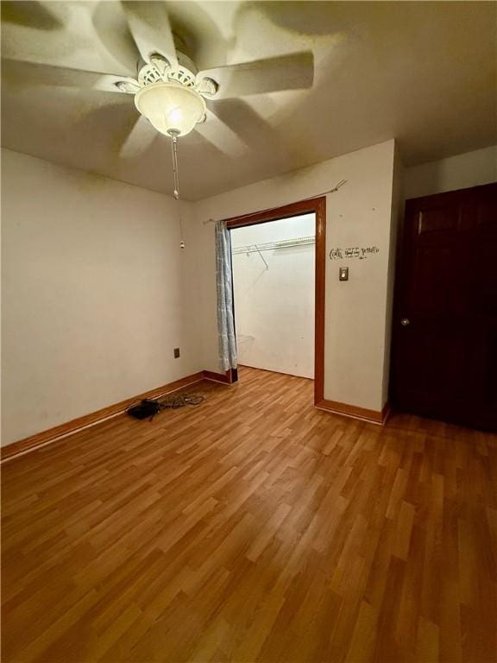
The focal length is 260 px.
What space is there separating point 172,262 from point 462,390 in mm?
3273

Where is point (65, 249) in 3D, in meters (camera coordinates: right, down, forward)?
(-1.62, -0.73, 2.28)

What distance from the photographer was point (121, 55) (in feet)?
3.88

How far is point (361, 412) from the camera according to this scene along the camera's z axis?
96.2 inches

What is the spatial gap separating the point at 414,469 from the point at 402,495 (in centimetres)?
31

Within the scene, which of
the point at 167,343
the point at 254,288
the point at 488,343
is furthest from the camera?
the point at 254,288

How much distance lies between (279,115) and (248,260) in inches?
93.7

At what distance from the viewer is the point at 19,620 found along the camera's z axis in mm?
1027

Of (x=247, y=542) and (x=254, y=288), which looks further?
(x=254, y=288)

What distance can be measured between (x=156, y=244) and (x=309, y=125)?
1.98 metres

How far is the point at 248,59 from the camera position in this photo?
123cm

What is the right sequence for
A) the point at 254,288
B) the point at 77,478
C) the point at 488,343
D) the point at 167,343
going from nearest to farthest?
1. the point at 77,478
2. the point at 488,343
3. the point at 167,343
4. the point at 254,288

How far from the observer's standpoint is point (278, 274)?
3709 mm

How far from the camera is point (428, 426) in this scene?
90.4 inches

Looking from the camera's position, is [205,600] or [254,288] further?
[254,288]

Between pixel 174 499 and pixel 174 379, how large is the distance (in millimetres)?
1845

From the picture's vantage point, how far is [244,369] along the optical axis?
4141 millimetres

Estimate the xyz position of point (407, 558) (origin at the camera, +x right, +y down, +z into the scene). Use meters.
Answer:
(0.75, 1.07, 1.22)

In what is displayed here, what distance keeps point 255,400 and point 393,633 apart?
2103 millimetres

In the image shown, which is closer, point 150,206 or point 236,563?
point 236,563

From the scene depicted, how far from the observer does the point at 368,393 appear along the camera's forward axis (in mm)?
2383

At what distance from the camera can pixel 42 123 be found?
165cm

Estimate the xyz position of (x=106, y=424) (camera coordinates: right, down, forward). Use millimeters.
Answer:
(-1395, 912, 2539)
